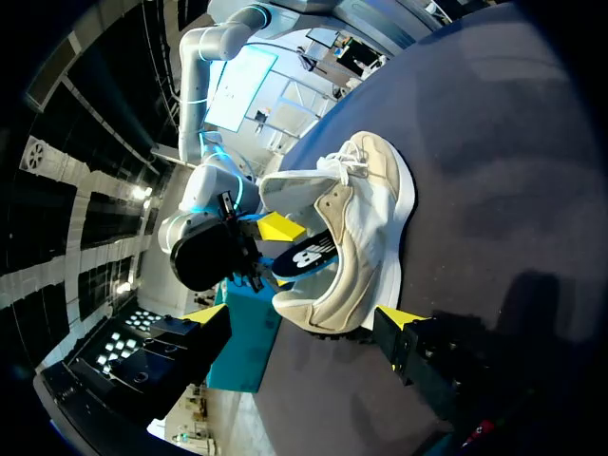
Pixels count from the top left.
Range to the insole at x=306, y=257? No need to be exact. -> 19 cm
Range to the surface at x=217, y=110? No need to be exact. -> 167 cm
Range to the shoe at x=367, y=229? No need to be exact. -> 18 cm
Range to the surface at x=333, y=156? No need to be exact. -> 24 cm
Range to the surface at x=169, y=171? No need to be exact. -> 595 cm
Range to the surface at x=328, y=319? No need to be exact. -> 17 cm
